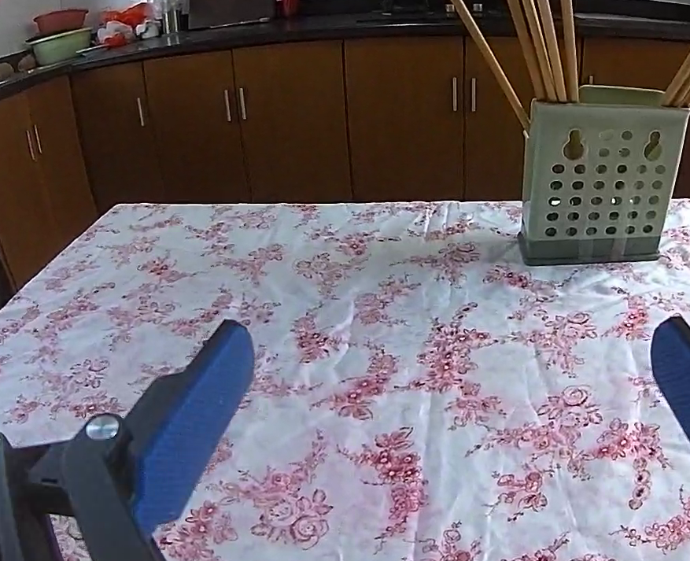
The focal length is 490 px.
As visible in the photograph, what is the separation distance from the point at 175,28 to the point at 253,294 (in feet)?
6.513

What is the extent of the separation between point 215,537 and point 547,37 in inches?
14.01

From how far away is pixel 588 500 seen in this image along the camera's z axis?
0.202 metres

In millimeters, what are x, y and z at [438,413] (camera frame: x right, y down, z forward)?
(51, 78, 271)

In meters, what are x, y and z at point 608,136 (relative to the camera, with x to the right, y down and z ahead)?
(0.198, -0.106, 0.314)

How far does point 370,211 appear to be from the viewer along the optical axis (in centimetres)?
50.9

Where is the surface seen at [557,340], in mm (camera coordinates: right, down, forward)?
(142, 45, 306)

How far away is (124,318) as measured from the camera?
14.85 inches

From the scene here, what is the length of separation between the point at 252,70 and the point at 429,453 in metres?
1.474

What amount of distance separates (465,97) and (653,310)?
1236 millimetres

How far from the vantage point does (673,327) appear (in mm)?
94

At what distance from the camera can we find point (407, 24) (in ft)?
4.266

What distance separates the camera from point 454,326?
337mm

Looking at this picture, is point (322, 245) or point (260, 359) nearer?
point (260, 359)

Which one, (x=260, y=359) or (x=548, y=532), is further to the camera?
(x=260, y=359)

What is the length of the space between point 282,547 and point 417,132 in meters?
1.429

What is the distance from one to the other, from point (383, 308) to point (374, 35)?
1.230 meters

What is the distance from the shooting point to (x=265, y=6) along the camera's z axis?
1777 millimetres

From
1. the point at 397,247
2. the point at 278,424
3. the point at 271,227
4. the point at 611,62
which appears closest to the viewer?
the point at 278,424

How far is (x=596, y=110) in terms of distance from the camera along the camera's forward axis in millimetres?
301

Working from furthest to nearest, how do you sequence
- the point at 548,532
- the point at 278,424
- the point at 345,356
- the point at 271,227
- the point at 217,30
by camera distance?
1. the point at 217,30
2. the point at 271,227
3. the point at 345,356
4. the point at 278,424
5. the point at 548,532

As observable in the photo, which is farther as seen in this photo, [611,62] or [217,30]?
[217,30]

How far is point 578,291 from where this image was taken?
1.141 feet
